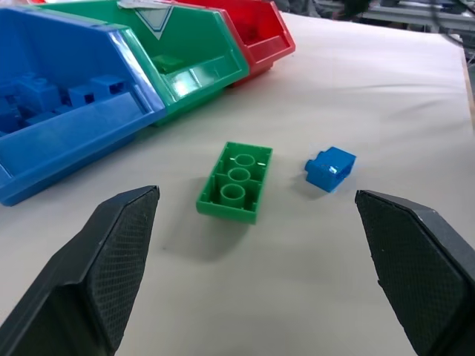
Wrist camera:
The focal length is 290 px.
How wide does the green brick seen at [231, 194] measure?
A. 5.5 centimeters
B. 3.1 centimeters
B. 3.1 centimeters
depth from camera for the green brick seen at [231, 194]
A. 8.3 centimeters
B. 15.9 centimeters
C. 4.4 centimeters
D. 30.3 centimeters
B. 15.9 centimeters
